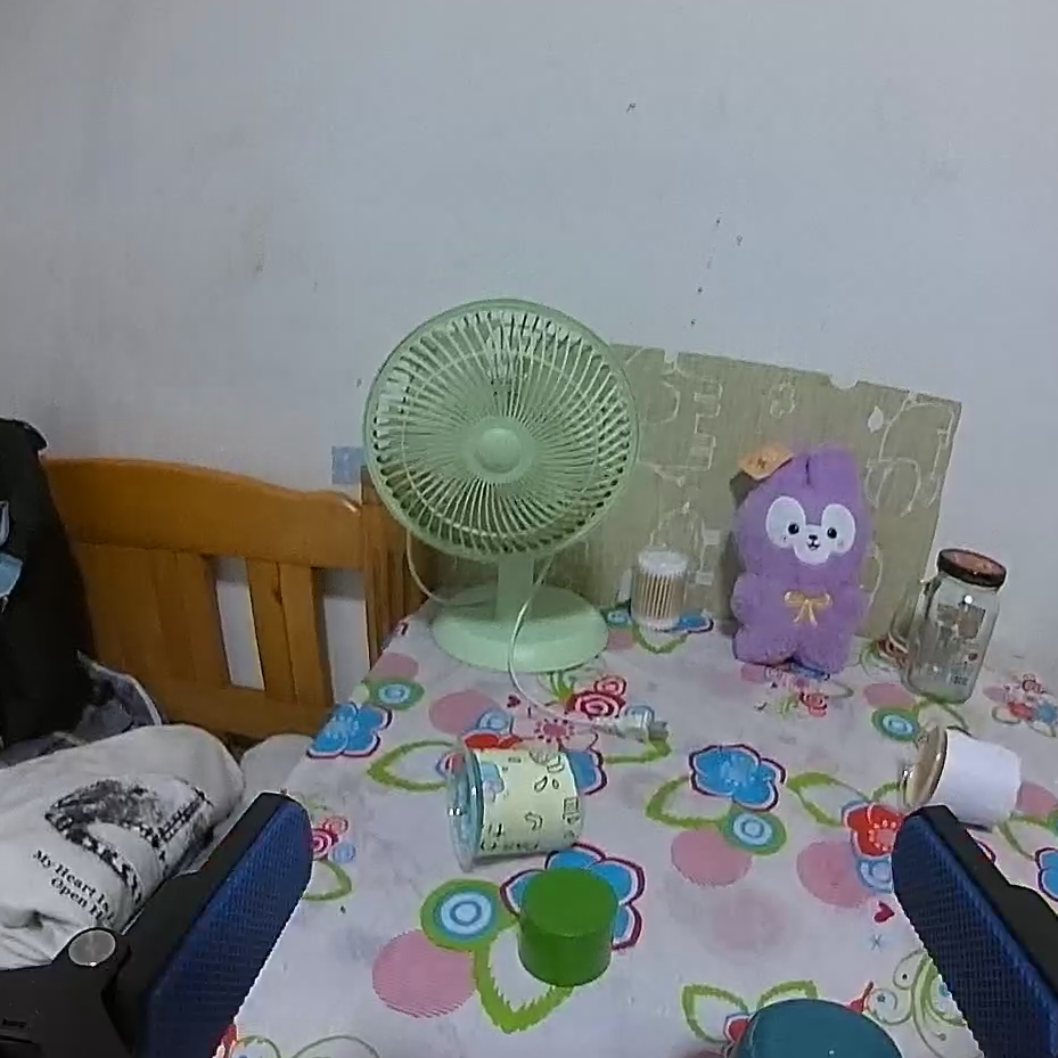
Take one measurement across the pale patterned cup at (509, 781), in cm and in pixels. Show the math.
Real span: about 7.5 cm
Opposite edges: (501, 738), (524, 858)
Span in pixels = sqrt((524 - 501)^2 + (858 - 738)^2) = 122 px
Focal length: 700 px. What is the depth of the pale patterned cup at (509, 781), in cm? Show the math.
Depth = focal length * real span / span in pixels = 700 * 7.5 / 122 = 43.0 cm
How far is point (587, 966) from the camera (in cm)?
33.0
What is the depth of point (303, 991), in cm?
30.4
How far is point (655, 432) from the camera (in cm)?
71.9
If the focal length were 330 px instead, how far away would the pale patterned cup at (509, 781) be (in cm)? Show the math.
Depth = focal length * real span / span in pixels = 330 * 7.5 / 122 = 20.3 cm
